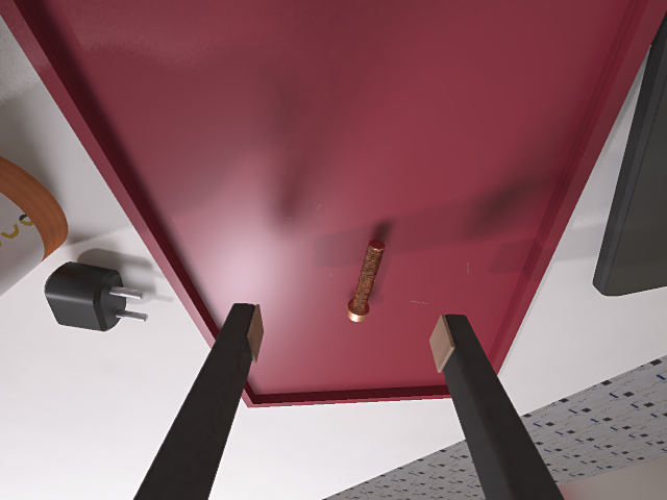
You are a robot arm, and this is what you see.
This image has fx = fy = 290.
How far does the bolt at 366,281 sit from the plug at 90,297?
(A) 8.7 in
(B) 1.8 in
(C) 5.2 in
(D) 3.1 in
(C) 5.2 in
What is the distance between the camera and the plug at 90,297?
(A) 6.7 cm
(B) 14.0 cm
(B) 14.0 cm
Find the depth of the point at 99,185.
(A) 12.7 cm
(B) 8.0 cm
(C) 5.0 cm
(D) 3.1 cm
(A) 12.7 cm
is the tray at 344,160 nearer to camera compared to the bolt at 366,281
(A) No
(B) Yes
(B) Yes
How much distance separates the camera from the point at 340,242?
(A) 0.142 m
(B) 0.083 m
(A) 0.142 m
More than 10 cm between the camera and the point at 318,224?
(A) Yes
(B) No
(A) Yes
